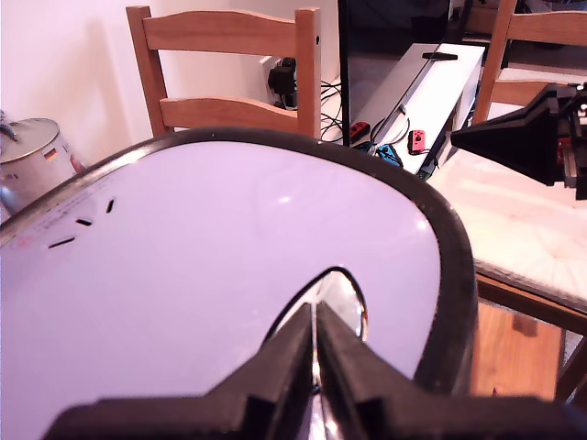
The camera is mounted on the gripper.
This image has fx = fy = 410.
- the depth at pixel 307,122 in millimetres? Leave out the unit.
= 557
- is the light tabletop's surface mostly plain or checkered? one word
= plain
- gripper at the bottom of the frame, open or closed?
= It looks closed or nearly so, with the fingers close together.
- I wonder if pixel 551,225 is further away from the camera than the white low cabinet seen at 422,87. Write 1 for yes and 0 for no.
= 0
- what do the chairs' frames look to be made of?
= light brown wood
- Report the depth value at pixel 498,316. I need it in millimetres. Leave out the unit.
= 315
- Is pixel 298,348 less than 200 millimeters from the camera? Write 1 for yes and 0 for no.
= 1
